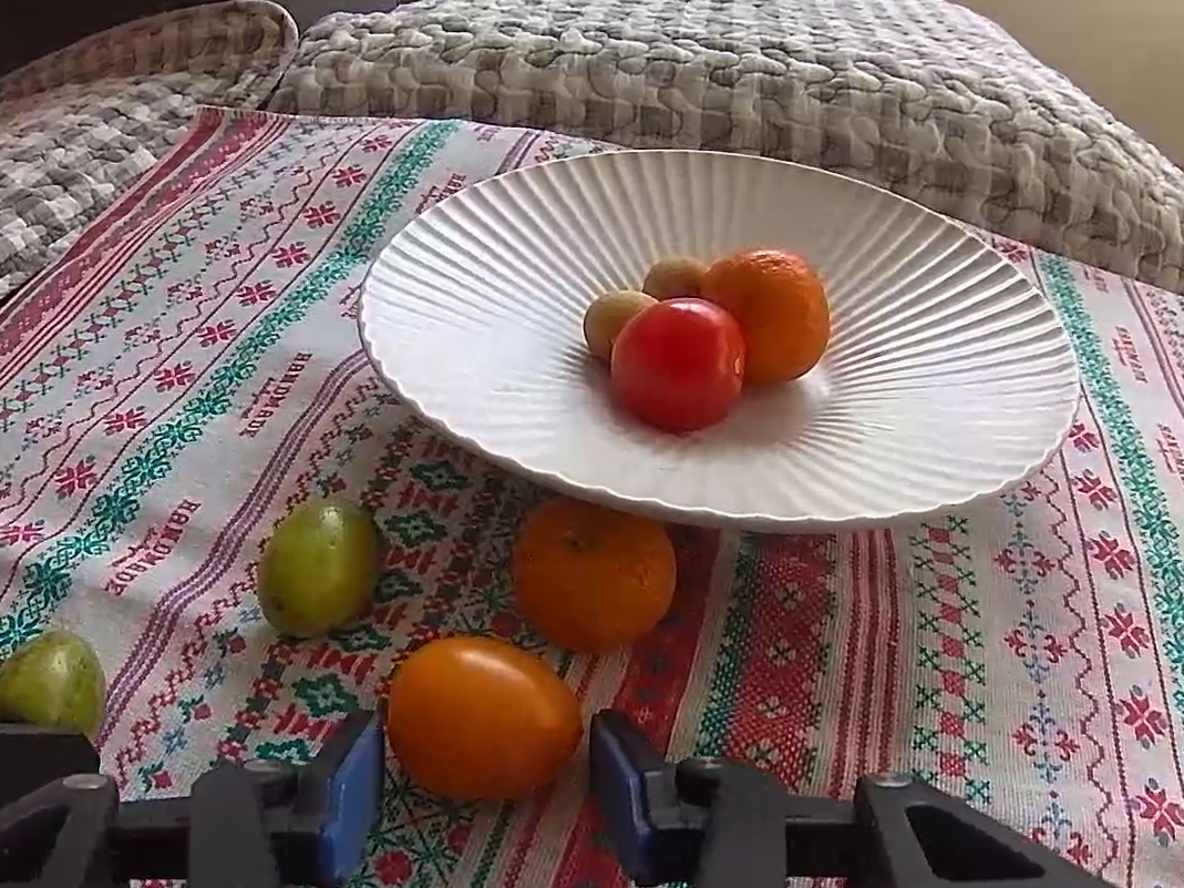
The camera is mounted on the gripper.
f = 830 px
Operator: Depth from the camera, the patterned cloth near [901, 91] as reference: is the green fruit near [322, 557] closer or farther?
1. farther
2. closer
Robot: 2
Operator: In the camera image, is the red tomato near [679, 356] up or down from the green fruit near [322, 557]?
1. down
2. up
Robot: 2
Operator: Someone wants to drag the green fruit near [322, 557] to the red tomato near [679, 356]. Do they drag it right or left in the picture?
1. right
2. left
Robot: 1
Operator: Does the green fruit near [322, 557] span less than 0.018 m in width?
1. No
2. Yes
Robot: 1
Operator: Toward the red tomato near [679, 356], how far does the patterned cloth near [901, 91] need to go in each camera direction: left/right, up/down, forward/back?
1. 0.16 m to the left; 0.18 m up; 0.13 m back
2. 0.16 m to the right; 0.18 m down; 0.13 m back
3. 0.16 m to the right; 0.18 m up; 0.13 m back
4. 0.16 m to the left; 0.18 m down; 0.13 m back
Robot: 4
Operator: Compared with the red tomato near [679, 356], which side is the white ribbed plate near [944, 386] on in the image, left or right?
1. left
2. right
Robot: 2
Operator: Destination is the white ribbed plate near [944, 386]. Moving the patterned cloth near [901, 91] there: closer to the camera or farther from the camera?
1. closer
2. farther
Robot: 1
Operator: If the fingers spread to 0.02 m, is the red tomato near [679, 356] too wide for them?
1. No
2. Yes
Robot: 2
